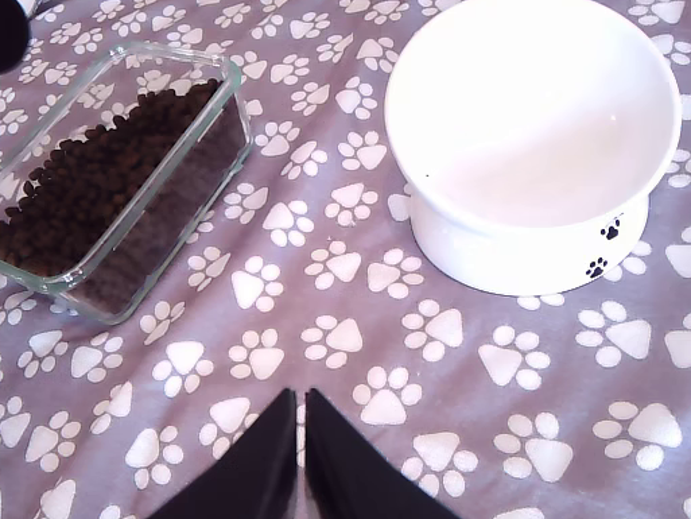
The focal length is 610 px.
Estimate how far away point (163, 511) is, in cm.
8.3
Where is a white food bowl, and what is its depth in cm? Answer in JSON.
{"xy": [534, 111], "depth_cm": 31.2}
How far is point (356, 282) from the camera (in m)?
0.34
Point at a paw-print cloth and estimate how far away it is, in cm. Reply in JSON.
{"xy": [552, 414], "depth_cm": 27.4}
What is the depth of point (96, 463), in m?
0.32
